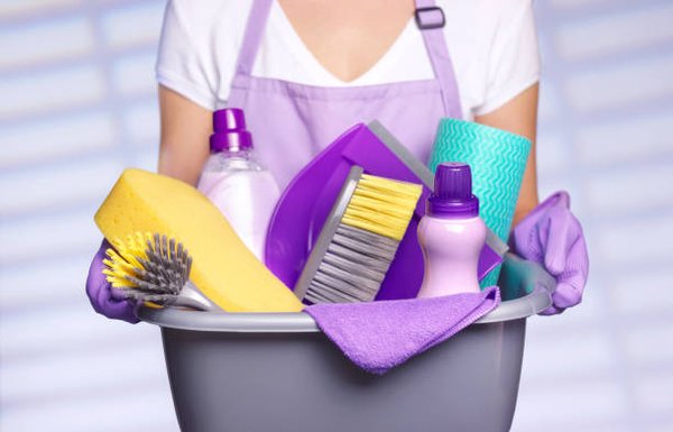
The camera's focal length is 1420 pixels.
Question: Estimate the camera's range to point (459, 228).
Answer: ~1.25 m

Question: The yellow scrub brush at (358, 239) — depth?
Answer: ~1.35 m

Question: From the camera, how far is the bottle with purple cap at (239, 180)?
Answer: ~1.40 m

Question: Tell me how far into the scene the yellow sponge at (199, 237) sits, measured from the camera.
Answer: ~1.29 m

